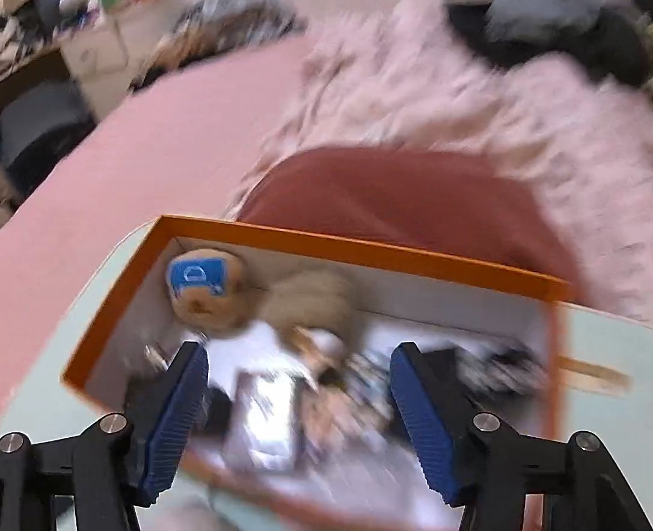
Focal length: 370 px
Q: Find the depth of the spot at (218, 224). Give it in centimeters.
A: 21.2 cm
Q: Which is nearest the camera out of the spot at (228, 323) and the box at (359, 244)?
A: The box at (359, 244)
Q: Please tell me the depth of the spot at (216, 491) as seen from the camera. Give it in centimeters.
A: 17.7 cm
